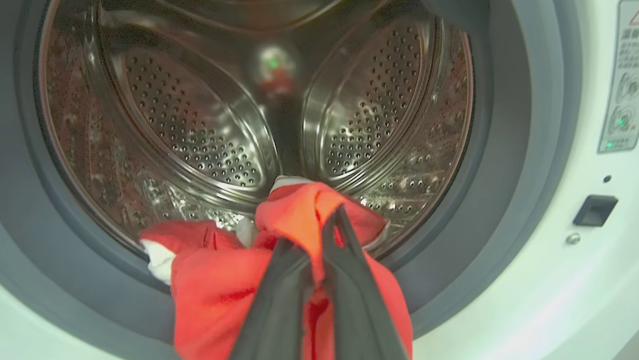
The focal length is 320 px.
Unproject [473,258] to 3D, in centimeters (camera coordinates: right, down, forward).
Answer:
(9.7, 4.9, 20.6)

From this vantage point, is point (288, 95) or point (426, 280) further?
point (288, 95)

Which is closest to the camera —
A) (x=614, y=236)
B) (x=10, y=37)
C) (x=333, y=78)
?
(x=10, y=37)

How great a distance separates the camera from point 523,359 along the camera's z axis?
9.81 inches

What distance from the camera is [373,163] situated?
541mm

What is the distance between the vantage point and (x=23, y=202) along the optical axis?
0.18m

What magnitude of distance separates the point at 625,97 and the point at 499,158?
0.07 m

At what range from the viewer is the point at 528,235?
197 millimetres

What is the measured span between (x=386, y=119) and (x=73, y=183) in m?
0.41

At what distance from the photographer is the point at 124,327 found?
0.22 metres

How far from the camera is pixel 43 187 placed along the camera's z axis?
200mm

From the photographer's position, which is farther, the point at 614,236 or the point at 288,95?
the point at 288,95

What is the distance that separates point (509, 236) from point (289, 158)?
15.15 inches

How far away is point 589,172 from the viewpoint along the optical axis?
17.9cm

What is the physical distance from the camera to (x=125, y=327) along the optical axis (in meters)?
0.22

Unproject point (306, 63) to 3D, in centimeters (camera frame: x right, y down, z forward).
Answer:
(-1.9, -17.0, 45.9)

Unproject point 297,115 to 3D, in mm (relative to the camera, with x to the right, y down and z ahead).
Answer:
(-36, -101, 500)

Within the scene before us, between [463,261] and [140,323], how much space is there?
22.6cm

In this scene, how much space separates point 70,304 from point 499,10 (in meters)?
0.28

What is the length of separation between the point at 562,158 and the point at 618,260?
0.10 meters

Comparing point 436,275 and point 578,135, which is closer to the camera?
point 578,135

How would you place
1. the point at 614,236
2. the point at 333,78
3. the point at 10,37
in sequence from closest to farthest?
1. the point at 10,37
2. the point at 614,236
3. the point at 333,78

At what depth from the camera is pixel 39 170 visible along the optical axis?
0.645 feet
